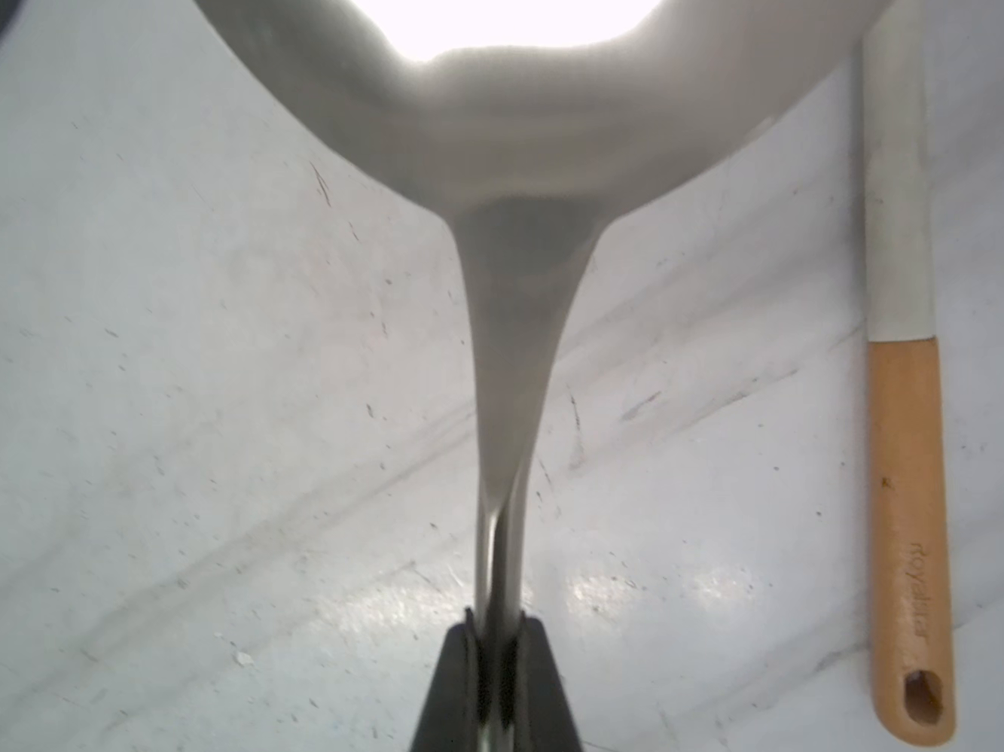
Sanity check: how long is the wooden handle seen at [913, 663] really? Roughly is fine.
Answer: Estimated 119 millimeters.
